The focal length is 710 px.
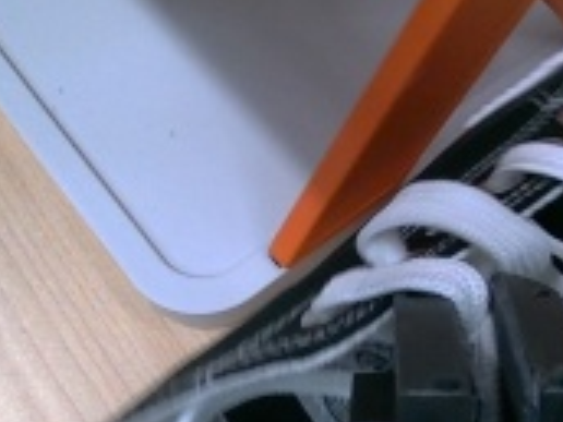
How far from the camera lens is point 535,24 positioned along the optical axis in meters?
0.201

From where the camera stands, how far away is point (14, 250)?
7.99 inches

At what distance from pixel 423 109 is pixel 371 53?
0.054 meters

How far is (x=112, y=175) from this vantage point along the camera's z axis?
19.7 cm

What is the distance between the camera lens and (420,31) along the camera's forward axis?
0.440 ft

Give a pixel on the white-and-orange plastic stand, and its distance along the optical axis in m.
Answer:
(126, 70), 0.210 m

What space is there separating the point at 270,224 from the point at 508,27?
7.5 centimetres

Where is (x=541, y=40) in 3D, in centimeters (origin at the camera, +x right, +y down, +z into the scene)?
(7.5, -4.9, 19.9)

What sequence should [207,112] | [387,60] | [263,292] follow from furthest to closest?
[207,112] > [263,292] > [387,60]

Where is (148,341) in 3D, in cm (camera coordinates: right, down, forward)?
(-3.3, 3.4, 18.9)

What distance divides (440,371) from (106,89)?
6.07 inches

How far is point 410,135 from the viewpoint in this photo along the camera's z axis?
160 millimetres

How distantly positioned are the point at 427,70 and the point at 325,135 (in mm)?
56

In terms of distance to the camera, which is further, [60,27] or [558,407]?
[60,27]

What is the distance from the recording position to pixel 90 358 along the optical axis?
189 mm

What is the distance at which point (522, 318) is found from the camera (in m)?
0.085

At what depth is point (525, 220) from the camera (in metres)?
0.123

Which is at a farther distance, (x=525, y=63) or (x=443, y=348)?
(x=525, y=63)
